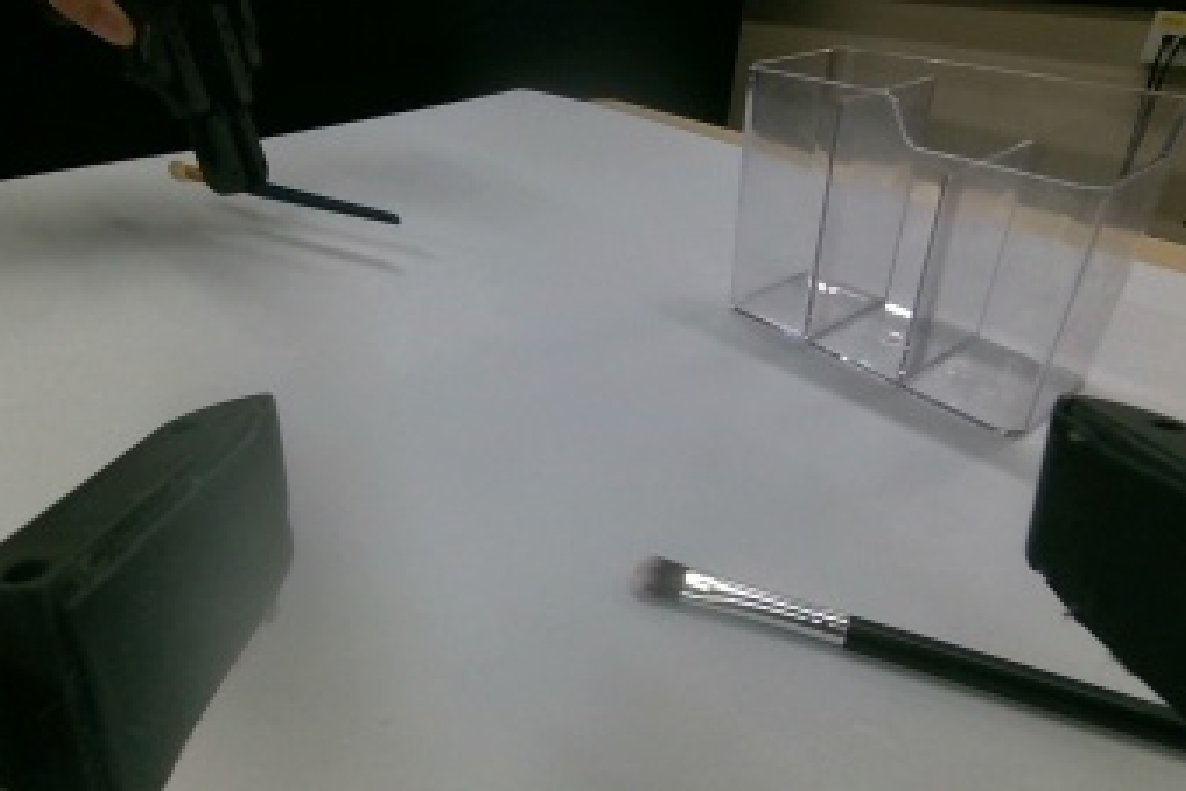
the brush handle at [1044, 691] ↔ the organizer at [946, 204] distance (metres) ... 0.140
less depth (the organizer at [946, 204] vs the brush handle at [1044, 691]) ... brush handle
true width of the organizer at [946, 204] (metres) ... 0.128
